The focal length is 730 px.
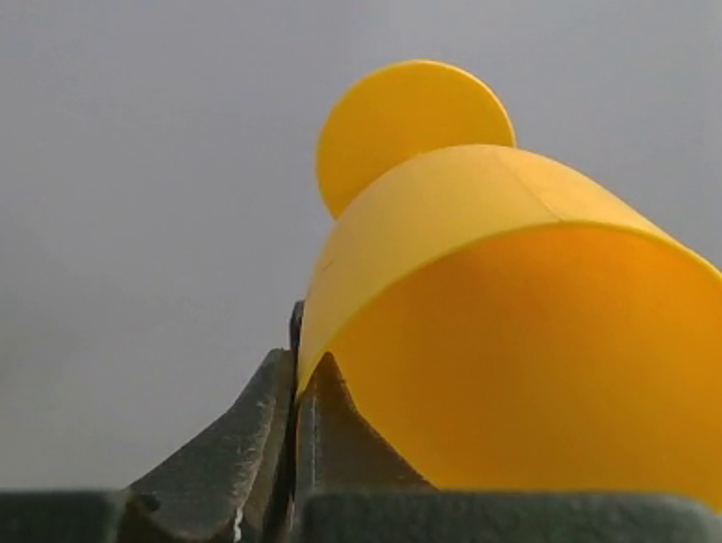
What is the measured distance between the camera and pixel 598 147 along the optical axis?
62.3 cm

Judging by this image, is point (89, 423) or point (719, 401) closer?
point (719, 401)

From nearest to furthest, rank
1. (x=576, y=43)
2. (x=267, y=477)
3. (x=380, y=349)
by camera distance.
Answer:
(x=267, y=477) < (x=380, y=349) < (x=576, y=43)

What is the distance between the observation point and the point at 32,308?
2.203 feet

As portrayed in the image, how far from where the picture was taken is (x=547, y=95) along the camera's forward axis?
61.3cm

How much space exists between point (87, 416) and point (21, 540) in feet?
2.364

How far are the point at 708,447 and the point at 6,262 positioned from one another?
65.6cm

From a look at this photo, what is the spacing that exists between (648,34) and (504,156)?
1.718 feet

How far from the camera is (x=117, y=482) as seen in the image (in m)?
0.711

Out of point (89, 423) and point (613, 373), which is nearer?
point (613, 373)

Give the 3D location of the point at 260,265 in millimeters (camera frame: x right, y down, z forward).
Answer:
(-91, -5, 653)

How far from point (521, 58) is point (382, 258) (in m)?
0.527

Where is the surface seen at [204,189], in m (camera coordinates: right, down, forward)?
(-0.139, -0.072, 0.639)

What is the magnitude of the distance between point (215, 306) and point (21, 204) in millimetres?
200

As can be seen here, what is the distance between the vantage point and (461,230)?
11.6cm

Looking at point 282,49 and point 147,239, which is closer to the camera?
point 282,49

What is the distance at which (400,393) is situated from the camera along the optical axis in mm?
184

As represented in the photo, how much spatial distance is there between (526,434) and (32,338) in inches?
24.24

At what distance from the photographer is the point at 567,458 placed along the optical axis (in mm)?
163

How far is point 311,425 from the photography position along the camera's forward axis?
0.335 feet

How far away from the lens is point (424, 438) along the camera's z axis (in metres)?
0.177

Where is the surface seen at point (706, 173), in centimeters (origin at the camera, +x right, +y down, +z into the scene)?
(29.5, -8.4, 62.9)

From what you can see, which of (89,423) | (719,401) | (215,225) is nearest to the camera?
(719,401)
